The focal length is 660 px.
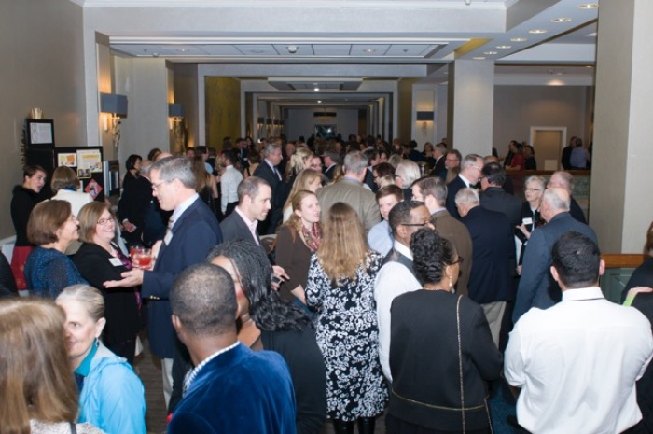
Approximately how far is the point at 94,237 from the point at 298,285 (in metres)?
1.27

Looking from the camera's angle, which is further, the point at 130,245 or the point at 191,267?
the point at 130,245

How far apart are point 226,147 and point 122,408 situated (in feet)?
32.1

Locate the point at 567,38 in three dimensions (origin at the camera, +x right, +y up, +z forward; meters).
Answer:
(4.20, 3.11, 11.54)

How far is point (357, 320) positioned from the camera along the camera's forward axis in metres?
3.47

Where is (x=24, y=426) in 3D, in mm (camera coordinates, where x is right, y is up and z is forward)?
(-679, -470, 1488)

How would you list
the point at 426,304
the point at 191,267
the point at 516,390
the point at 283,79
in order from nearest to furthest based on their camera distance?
1. the point at 191,267
2. the point at 426,304
3. the point at 516,390
4. the point at 283,79

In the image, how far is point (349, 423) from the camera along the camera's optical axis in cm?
362

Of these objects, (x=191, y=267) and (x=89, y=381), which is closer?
(x=191, y=267)

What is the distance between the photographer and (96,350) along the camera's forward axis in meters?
2.32

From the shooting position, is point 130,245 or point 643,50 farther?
point 130,245

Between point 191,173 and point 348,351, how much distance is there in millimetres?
1296

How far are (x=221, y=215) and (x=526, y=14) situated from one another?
179 inches

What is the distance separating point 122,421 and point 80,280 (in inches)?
61.2

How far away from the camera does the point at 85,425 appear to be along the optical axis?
1.63 metres

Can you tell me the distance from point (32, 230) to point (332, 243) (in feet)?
5.41

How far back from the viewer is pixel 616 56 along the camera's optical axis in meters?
5.41

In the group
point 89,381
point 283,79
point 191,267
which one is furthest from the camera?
point 283,79

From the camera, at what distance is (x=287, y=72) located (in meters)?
16.9

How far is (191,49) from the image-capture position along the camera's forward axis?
11.4 meters

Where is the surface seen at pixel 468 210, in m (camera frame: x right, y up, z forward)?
(1.05, 0.05, 4.90)

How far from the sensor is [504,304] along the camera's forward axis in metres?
5.11

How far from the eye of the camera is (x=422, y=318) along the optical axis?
2.67 metres
